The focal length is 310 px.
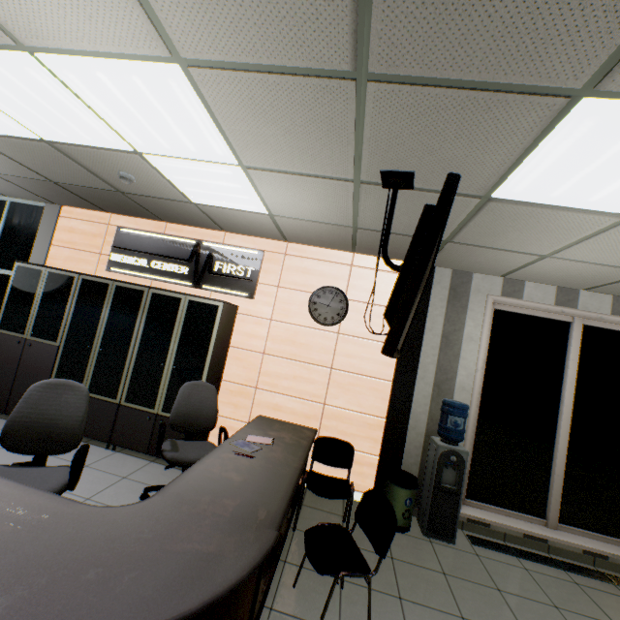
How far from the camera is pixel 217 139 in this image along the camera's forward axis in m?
2.35

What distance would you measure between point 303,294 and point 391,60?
327 centimetres

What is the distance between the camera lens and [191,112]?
2.10 metres

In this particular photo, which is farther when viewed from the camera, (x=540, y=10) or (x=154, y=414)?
(x=154, y=414)

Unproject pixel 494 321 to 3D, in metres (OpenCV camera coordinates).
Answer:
(2.58, 0.16, 4.34)

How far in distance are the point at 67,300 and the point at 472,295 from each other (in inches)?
222

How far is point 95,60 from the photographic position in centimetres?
181

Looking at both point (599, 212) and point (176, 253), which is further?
point (176, 253)

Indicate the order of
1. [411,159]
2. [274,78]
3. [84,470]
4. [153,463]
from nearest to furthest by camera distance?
[274,78] < [411,159] < [84,470] < [153,463]

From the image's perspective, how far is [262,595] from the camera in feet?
7.33

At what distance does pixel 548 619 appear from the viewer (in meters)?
2.69

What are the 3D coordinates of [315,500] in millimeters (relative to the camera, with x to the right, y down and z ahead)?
(67, 2382, 3879)

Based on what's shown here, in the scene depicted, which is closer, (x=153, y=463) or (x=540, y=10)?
(x=540, y=10)

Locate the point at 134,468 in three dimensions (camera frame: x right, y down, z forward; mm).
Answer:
(-2128, 1917, 3752)

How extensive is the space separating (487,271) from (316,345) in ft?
8.17

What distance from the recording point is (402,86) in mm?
1559

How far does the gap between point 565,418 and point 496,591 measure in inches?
90.1

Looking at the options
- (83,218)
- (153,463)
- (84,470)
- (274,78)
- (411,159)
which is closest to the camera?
(274,78)

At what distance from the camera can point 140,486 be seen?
3404 millimetres

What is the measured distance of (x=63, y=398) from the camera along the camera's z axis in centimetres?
255

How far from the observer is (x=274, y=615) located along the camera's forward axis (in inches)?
86.4

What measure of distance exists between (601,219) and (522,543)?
386 centimetres

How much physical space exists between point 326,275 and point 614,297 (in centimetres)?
375
